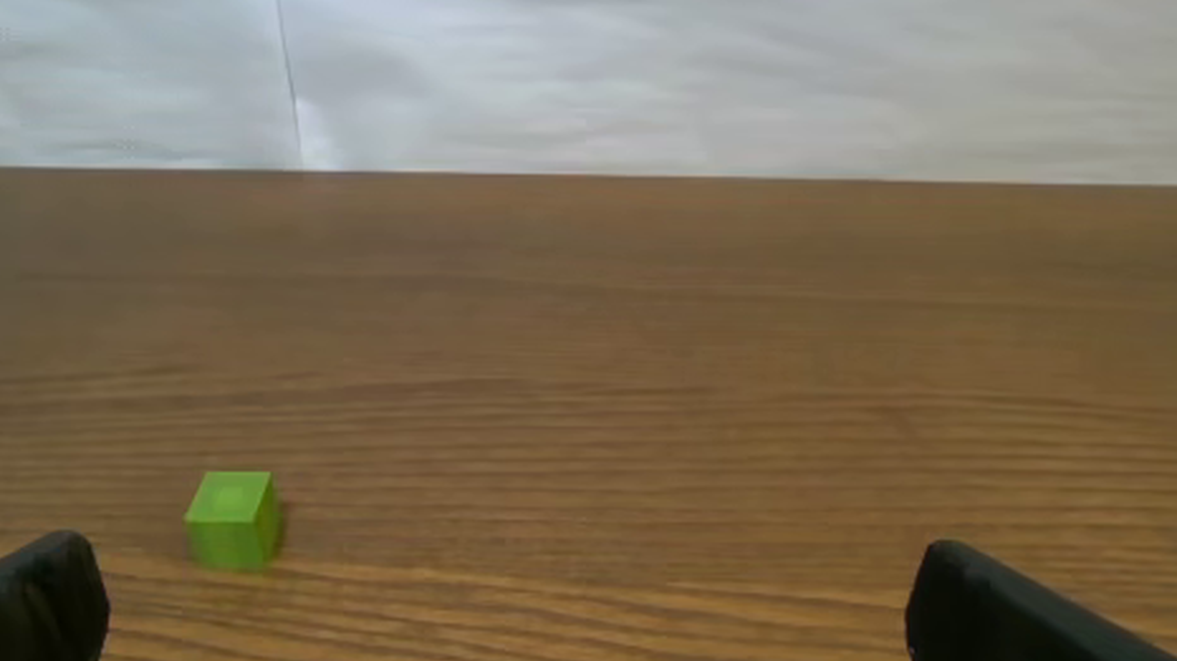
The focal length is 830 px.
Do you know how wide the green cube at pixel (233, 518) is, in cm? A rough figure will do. 3
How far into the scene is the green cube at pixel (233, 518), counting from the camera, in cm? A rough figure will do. 31
